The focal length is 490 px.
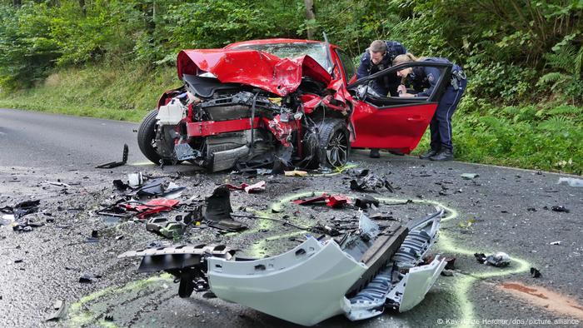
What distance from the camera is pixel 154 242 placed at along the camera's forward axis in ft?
11.2

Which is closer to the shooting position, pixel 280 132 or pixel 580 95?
pixel 280 132

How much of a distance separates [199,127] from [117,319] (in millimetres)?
3460

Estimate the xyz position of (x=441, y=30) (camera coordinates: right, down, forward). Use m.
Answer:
(3.42, -3.04, 11.16)

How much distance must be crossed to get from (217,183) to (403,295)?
139 inches

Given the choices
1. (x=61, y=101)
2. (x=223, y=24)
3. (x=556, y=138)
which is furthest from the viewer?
(x=61, y=101)

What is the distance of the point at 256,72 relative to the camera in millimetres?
6191

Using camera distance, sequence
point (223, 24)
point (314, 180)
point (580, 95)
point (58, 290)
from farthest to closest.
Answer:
point (223, 24) > point (580, 95) > point (314, 180) > point (58, 290)

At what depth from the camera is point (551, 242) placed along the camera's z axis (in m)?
3.50

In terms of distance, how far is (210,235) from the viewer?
11.9ft

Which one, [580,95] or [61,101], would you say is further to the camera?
[61,101]

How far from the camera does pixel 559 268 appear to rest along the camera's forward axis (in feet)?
9.84

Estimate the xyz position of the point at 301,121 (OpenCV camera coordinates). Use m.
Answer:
(0.12, -0.54, 6.36)

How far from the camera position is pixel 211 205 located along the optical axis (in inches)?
157

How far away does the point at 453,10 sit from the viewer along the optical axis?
34.7 ft

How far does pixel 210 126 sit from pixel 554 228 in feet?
11.9

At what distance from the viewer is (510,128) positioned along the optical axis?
7902 mm

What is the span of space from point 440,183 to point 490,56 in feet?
20.2

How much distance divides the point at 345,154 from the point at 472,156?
1987mm

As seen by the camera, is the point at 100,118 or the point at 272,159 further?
the point at 100,118

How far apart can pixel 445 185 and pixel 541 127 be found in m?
3.01

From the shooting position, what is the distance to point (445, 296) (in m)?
2.60

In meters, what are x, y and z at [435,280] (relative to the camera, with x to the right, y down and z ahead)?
(0.74, 0.60, 2.53)
